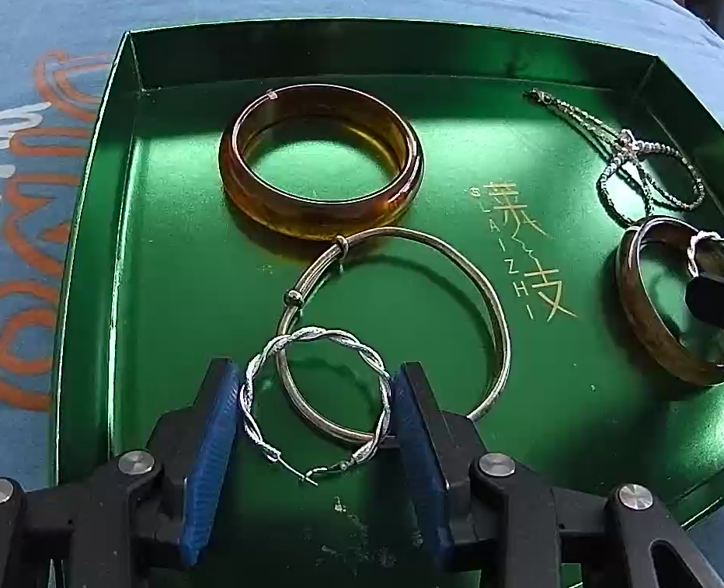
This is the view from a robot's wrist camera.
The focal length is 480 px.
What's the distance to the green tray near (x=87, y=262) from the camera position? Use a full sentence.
The estimated depth of the green tray near (x=87, y=262) from the camera is 114 mm.
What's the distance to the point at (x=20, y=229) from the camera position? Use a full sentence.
The estimated depth of the point at (x=20, y=229) from the camera is 143 mm.
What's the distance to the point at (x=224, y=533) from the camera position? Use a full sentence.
The estimated depth of the point at (x=224, y=533) from the camera is 107 mm.
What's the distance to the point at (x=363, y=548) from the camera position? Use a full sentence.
The estimated depth of the point at (x=363, y=548) from the camera is 110 mm.
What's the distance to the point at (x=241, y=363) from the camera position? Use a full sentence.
The estimated depth of the point at (x=241, y=363) from the camera is 132 mm.
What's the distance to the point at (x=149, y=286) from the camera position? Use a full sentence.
The estimated depth of the point at (x=149, y=286) from the camera is 140 mm.
